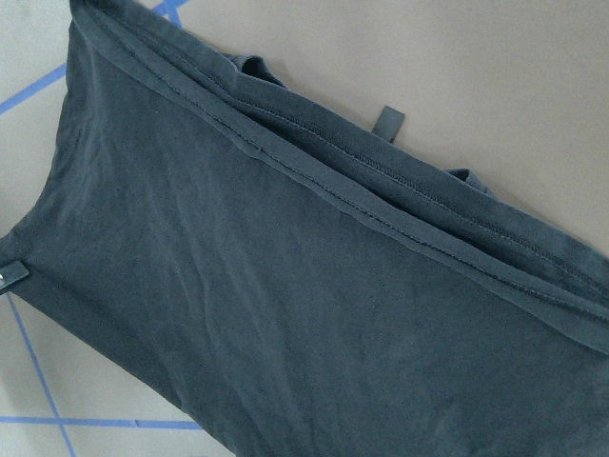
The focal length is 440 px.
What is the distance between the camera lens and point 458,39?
280 millimetres

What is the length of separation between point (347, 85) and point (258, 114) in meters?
0.07

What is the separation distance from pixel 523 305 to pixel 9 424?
0.72 metres

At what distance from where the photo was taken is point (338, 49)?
30.7 cm

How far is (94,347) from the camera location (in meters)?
0.50

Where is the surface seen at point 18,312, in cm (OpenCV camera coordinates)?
(-36.5, 10.9, 55.8)

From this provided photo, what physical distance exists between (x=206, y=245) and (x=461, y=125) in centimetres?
23.5

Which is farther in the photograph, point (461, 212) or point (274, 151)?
point (274, 151)

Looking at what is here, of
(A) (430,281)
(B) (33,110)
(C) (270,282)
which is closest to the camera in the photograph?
(A) (430,281)

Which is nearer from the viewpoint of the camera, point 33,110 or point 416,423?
point 416,423

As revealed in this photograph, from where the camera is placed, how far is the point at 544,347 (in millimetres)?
299

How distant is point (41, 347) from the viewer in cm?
55.7

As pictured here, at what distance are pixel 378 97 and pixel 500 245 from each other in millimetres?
130

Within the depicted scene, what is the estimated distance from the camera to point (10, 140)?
1.576 feet

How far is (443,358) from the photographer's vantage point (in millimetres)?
328

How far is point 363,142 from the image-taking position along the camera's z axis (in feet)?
1.01

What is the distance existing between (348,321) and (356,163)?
0.418ft

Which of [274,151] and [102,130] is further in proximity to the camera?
[102,130]

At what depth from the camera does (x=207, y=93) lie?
35.1cm

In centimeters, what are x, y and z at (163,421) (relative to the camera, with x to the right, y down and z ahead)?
(-16.0, 21.9, 49.5)

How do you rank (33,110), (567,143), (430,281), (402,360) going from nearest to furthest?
(567,143), (430,281), (402,360), (33,110)

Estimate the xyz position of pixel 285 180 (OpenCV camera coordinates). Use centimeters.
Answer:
(-1.6, -3.7, 34.5)

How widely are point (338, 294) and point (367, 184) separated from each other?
0.09m
